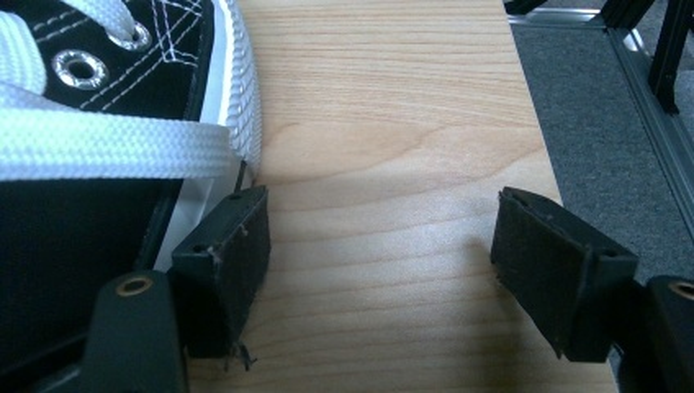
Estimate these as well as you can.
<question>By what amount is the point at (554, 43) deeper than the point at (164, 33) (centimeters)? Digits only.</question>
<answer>92.7</answer>
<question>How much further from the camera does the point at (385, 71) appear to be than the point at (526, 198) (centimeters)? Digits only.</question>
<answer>6.0</answer>
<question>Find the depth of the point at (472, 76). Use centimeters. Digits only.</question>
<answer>14.3</answer>
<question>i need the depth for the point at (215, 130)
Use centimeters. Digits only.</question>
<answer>8.3</answer>
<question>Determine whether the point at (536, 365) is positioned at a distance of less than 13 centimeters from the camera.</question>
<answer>yes</answer>
